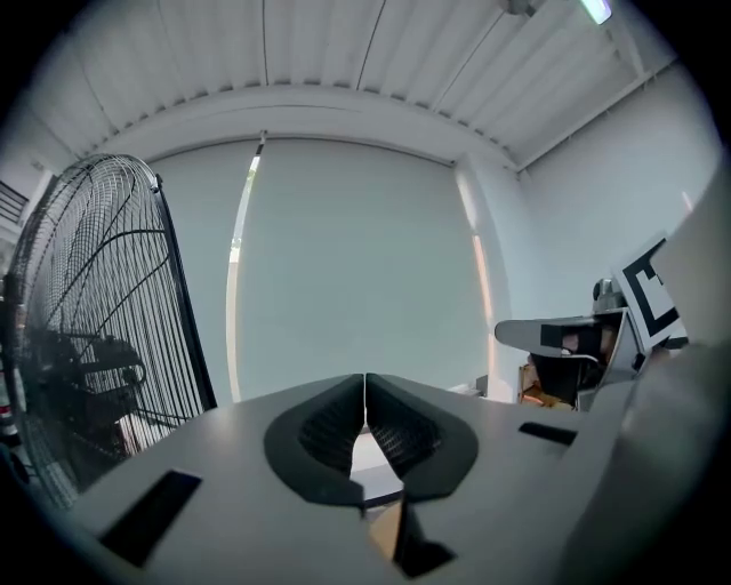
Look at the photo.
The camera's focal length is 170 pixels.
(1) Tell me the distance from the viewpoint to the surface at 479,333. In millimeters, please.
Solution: 1367
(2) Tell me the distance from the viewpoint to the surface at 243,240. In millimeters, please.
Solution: 994
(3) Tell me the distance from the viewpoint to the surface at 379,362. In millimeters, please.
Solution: 1102
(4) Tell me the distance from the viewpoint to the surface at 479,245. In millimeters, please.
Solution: 1505
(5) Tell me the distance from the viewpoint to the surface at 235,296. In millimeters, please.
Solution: 934
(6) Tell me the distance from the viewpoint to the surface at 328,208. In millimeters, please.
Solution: 1183
